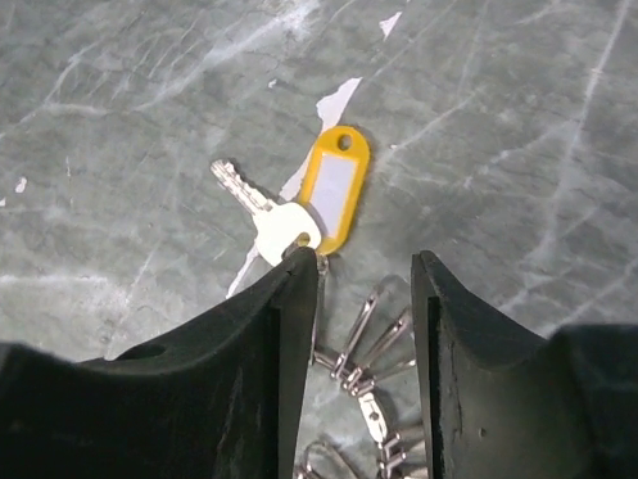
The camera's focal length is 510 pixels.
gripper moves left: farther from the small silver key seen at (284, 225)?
Nope
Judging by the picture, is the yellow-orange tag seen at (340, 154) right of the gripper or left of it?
Left
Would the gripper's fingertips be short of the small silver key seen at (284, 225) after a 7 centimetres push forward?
Nope
